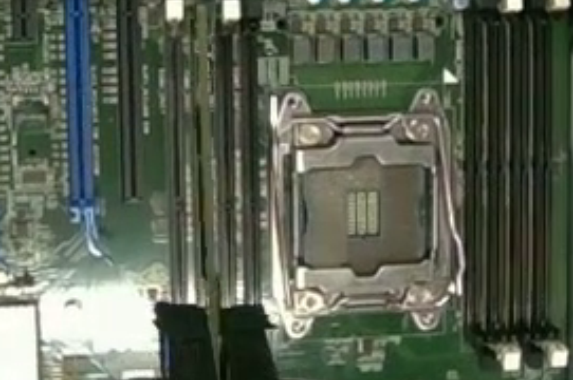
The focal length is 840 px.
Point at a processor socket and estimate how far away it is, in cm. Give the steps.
Location: (364, 199)
Endpoints: (271, 217), (456, 202)
Size in pixels = √((456 - 271)² + (217 - 202)²) = 186 px
Real size ≈ 7.9 cm
Depth = focal length × real size / size in pixels = 840 × 7.9 / 186 = 35.7 cm
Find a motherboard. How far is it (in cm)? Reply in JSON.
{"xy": [214, 81], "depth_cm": 34.1}
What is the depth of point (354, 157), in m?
0.343
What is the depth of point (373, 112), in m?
0.347
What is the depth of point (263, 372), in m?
0.115
